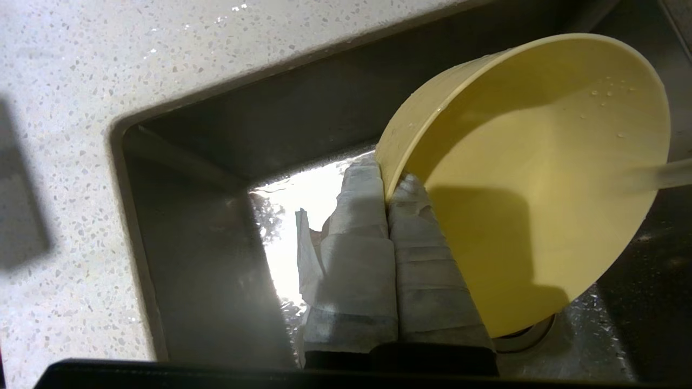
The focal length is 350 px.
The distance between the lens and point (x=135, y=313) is 22.3 cm.
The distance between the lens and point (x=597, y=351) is 39.5 cm.
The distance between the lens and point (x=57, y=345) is 22.1 cm.
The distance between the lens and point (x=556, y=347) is 39.9 cm.
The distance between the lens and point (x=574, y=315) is 40.2 cm.
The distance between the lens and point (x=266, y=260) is 45.0 cm.
